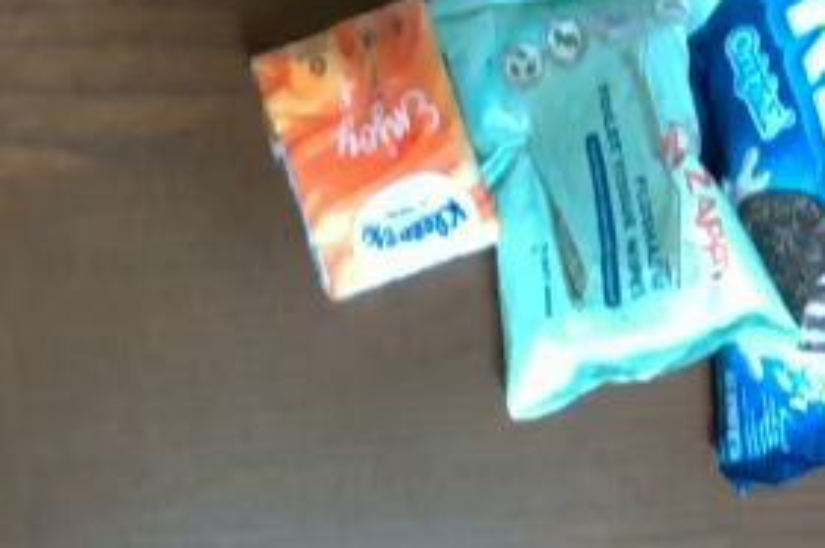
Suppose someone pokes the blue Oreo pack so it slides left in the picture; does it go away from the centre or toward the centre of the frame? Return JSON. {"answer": "toward the centre"}
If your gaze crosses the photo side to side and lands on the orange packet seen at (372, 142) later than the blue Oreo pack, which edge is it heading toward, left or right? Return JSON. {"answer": "left"}
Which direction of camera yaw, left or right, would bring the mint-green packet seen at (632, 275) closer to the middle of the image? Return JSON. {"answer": "right"}
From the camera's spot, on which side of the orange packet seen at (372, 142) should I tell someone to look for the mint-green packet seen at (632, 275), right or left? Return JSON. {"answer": "right"}
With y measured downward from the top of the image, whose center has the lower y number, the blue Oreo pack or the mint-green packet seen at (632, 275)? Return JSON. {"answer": "the mint-green packet"}
